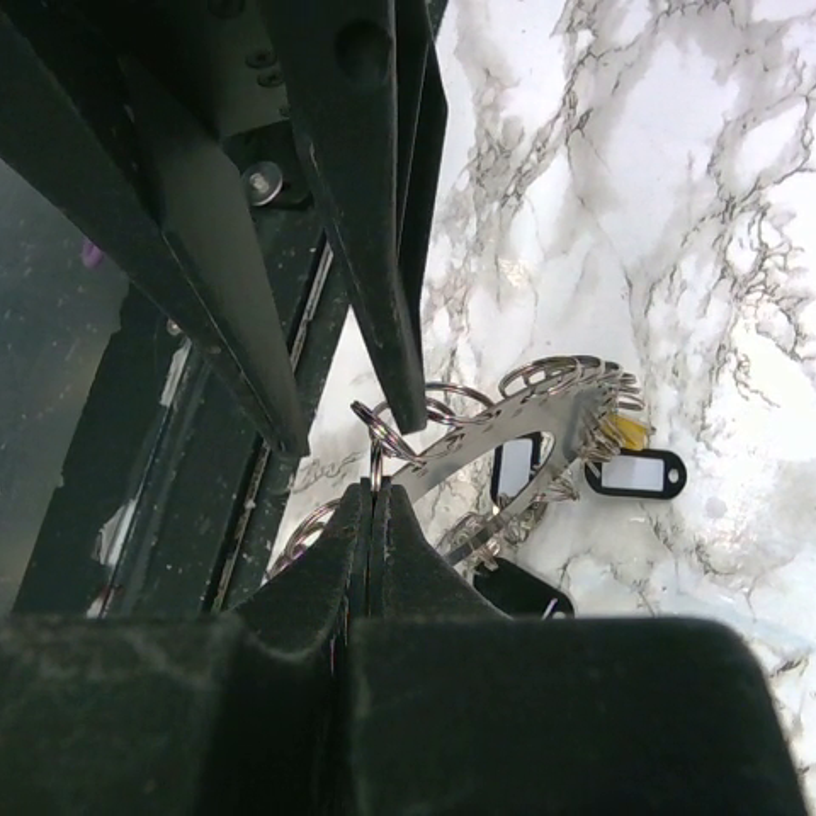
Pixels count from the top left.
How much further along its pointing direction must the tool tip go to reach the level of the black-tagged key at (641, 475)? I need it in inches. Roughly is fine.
roughly 3in
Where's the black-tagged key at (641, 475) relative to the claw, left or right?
right
